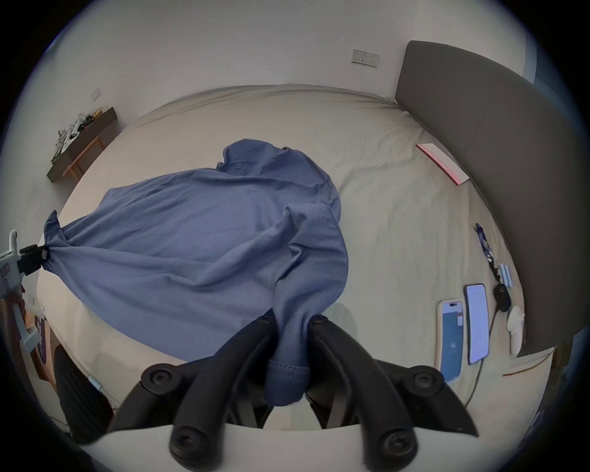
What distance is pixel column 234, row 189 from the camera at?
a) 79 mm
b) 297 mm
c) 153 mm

b

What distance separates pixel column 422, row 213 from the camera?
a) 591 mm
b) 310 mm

b

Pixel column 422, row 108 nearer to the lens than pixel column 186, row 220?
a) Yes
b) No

b

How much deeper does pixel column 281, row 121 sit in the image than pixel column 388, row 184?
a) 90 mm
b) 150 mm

b

